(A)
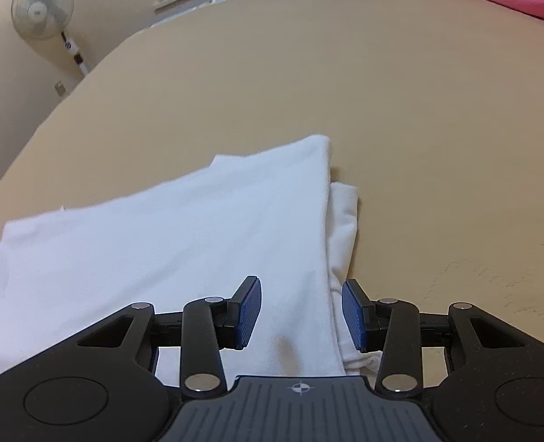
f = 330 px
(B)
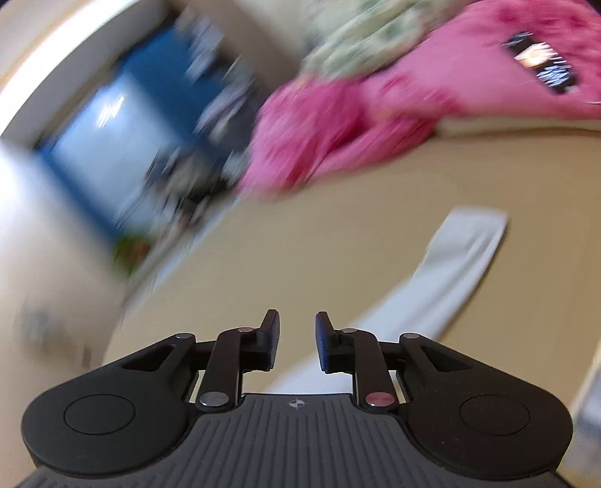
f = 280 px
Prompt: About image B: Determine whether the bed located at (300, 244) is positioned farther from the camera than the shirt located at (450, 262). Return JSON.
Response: {"value": true}

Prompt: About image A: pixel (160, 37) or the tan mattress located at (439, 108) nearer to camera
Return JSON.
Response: {"value": "tan mattress located at (439, 108)"}

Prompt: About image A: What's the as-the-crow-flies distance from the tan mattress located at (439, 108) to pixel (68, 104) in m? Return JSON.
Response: {"value_m": 1.008}

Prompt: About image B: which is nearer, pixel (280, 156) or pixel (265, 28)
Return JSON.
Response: {"value": "pixel (280, 156)"}

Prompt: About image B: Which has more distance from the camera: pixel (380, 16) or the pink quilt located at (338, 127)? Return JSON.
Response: {"value": "pink quilt located at (338, 127)"}

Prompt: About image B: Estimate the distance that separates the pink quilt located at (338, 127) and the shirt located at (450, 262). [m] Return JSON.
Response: {"value_m": 0.633}

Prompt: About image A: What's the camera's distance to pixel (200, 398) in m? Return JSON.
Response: {"value_m": 0.057}

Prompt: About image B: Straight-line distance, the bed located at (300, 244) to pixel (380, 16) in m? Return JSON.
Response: {"value_m": 0.668}

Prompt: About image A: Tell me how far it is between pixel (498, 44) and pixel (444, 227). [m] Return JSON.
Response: {"value_m": 0.421}

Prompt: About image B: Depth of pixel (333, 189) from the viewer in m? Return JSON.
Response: {"value_m": 0.782}

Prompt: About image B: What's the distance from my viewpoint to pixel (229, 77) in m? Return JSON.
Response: {"value_m": 2.180}

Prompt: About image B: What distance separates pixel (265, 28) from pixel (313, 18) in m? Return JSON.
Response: {"value_m": 1.155}

